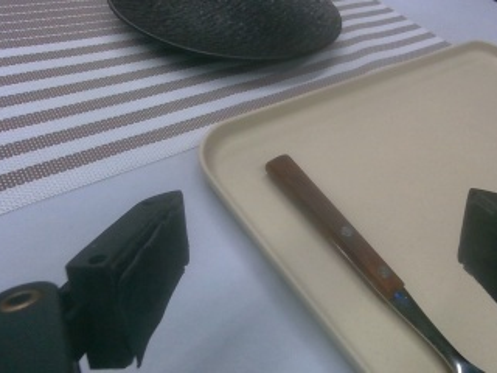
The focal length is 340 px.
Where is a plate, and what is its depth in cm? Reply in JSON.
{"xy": [227, 24], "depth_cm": 31.3}
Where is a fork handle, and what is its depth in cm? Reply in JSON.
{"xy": [334, 229], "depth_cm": 17.9}
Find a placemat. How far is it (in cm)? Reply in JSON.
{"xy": [56, 117], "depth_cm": 20.9}
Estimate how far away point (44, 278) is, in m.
0.147
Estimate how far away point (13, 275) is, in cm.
14.5
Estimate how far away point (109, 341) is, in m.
0.062
